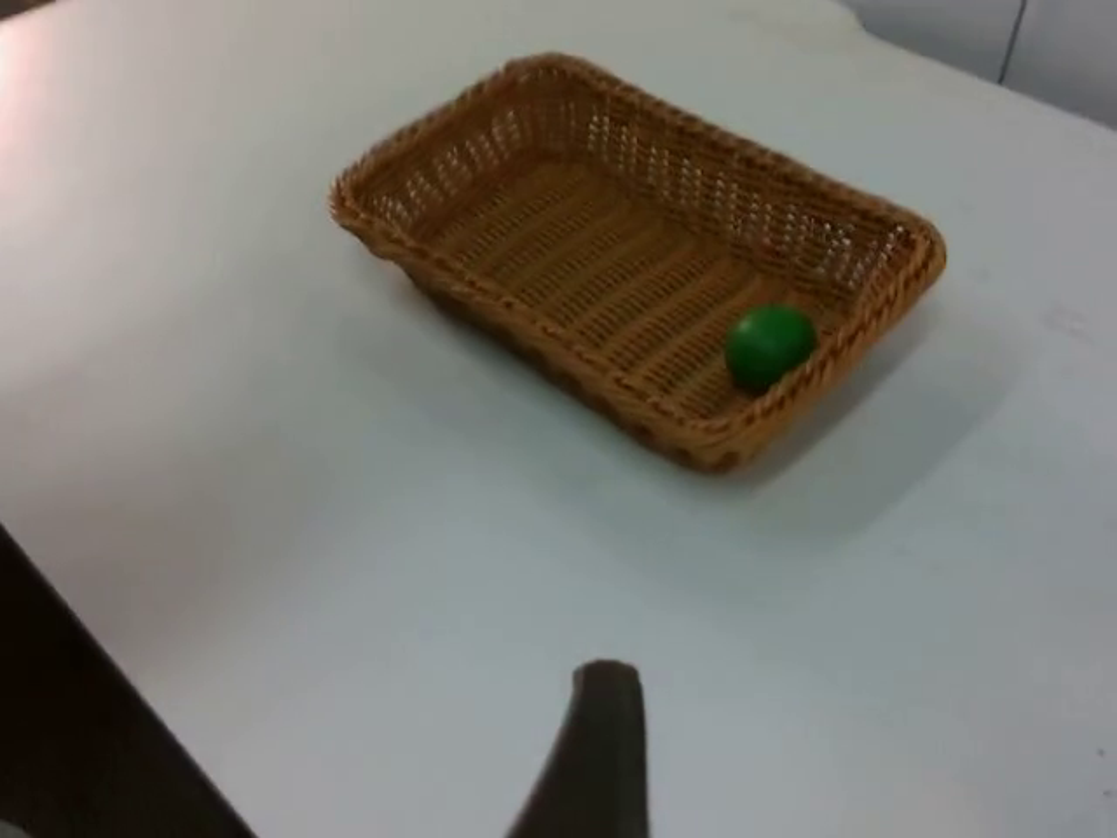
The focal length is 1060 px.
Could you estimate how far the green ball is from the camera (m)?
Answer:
0.509m
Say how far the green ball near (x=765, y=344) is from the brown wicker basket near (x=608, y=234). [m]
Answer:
0.155m
